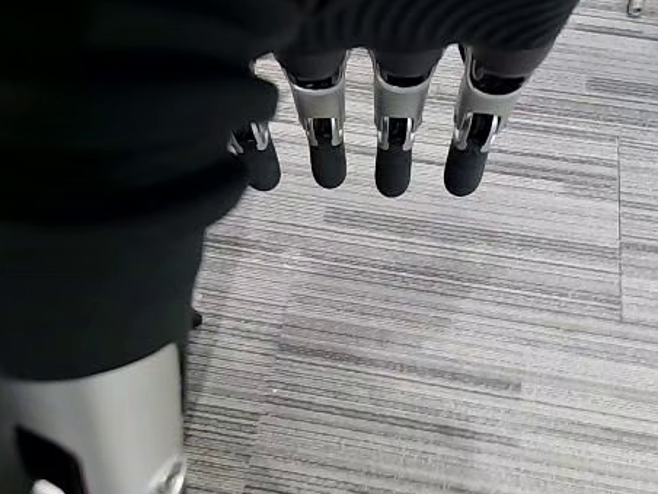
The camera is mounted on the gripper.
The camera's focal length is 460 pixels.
Pixel column 325, row 88 has a depth from the camera of 13.9 cm.
Pixel column 596, row 430 lies at roughly 52.9 cm from the camera.
The depth of pixel column 322, row 179 is 19.6 cm.
From where the picture was taken, pixel column 302, row 309 is about 63.0 cm away.
From the viewpoint of this photo, pixel column 597, row 480 is 50.6 cm away.
The camera sees pixel column 179, row 165 at a depth of 6.9 cm.
Pixel column 597, row 480 and pixel column 179, row 165 sit about 62.5 cm from each other.
